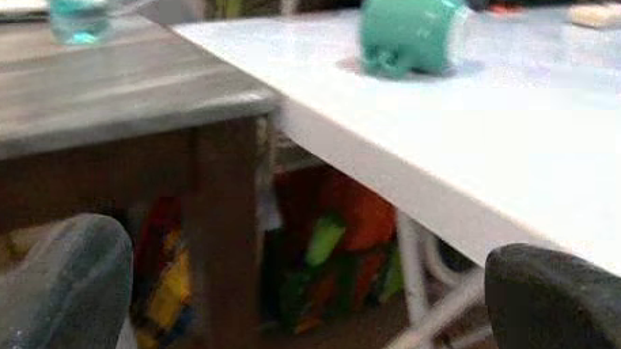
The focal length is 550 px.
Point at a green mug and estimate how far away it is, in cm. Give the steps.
Position in the image: (413, 25)
Endpoints: (361, 25), (462, 40)
Apparent size = sqrt((462 - 361)**2 + (40 - 25)**2) = 102 px
True size ~ 10.0 cm
Depth = focal length * true size / apparent size = 550 * 10.0 / 102 = 53.9 cm
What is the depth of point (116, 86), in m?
0.51
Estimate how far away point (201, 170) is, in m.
0.52
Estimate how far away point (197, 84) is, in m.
0.51
